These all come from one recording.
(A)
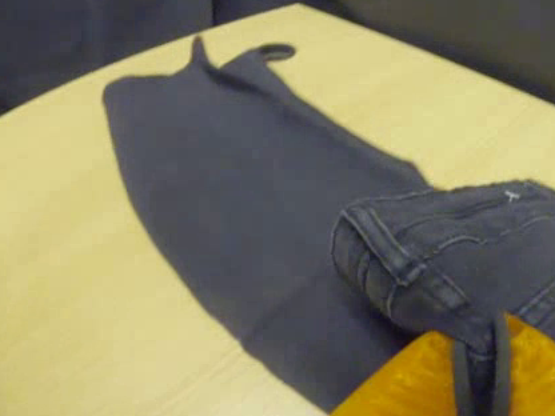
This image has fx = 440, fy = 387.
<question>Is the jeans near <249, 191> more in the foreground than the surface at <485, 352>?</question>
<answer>no</answer>
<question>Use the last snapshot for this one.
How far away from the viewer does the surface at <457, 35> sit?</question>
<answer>53.9 cm</answer>
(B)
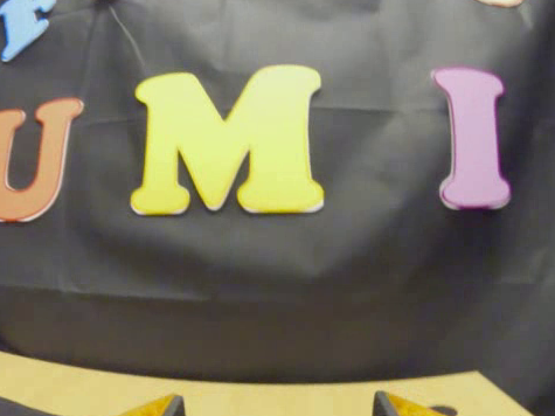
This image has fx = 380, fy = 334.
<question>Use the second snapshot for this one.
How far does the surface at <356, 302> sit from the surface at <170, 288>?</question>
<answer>39.1 cm</answer>
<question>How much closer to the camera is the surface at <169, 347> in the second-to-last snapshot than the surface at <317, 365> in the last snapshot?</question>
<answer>48.3 cm</answer>
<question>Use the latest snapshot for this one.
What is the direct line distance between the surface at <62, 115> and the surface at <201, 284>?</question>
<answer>61.8 cm</answer>
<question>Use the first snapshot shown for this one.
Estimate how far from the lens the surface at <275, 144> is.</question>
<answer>37.6 cm</answer>
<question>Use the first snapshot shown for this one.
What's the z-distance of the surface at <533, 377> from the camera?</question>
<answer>9.5 cm</answer>
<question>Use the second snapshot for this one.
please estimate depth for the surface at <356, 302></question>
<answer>74.7 cm</answer>
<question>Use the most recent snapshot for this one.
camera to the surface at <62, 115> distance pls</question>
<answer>84.6 cm</answer>
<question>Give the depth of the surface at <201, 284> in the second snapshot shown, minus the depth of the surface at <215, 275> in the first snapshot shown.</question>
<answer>46.9 cm</answer>
